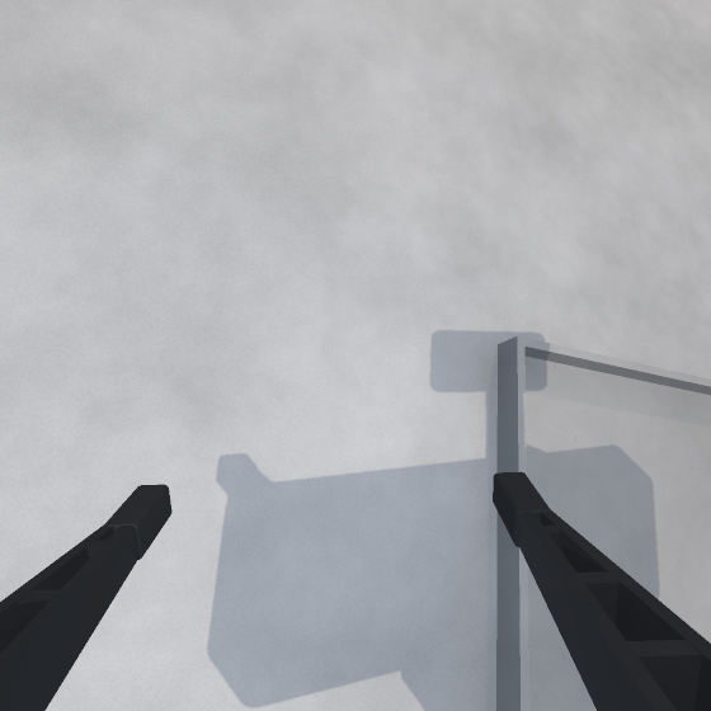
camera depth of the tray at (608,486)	9.4 inches
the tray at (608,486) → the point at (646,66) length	11.3 inches
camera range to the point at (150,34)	8.5 inches
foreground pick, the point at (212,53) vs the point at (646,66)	the point at (212,53)
